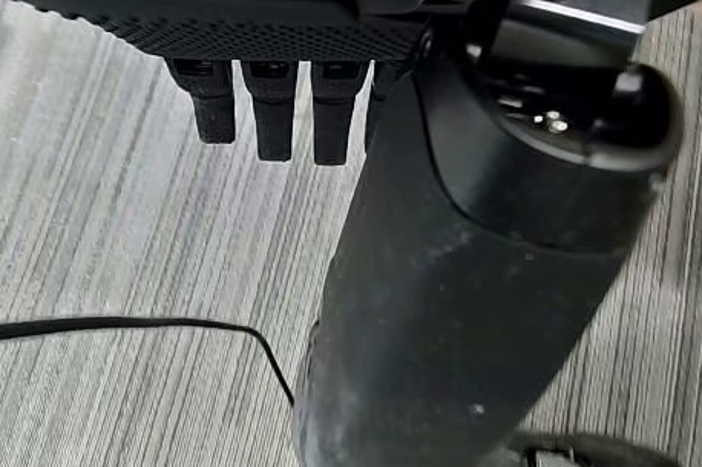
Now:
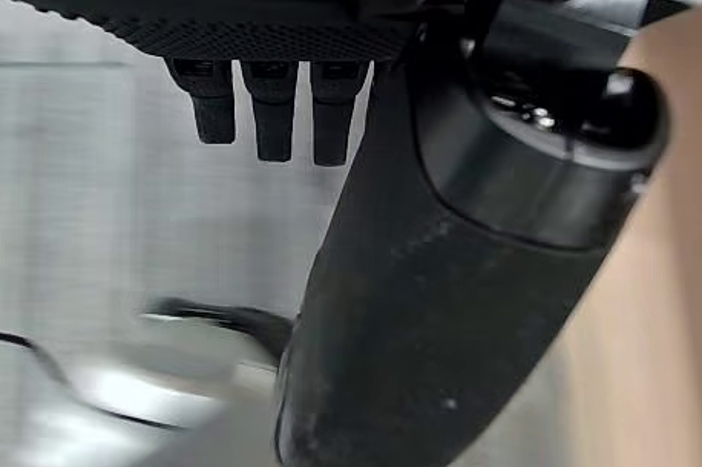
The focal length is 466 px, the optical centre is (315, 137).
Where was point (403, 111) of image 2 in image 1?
on the gripper
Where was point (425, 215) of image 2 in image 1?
on the gripper
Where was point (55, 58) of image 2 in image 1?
hidden
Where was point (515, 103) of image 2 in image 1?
on the gripper
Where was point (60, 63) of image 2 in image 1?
hidden
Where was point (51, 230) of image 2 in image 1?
[254, 250]
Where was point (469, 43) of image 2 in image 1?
on the gripper
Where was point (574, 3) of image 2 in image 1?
moved
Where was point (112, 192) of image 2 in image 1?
[309, 214]
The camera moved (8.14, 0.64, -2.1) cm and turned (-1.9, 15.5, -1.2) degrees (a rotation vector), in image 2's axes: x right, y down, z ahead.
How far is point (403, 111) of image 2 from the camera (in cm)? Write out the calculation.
Same point in image 1: it moves with the camera, so can't triangulate
Depth ≈ 6.2 cm
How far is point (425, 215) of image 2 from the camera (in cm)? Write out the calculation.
Same point in image 1: it moves with the camera, so can't triangulate
Depth ≈ 6.0 cm
